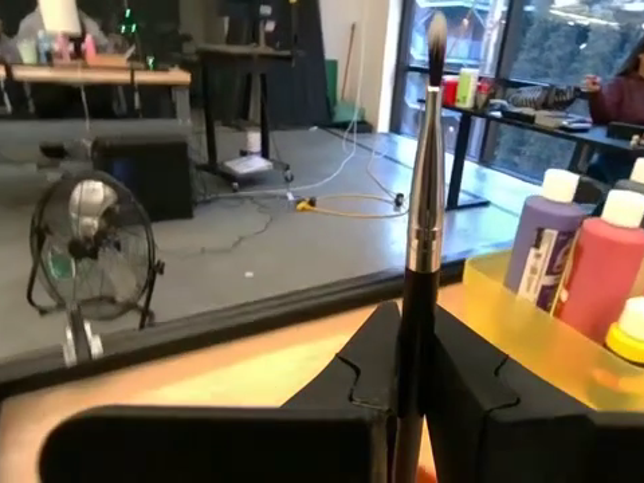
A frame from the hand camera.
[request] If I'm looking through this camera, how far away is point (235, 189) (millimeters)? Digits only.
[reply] 3213
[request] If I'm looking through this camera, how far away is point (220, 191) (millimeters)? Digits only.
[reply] 3181
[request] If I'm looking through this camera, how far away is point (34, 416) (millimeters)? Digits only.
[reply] 317
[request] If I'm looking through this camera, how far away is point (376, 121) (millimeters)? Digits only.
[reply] 5168
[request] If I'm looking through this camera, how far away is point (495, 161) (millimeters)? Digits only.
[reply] 4029
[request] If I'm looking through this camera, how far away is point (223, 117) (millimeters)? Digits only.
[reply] 4156
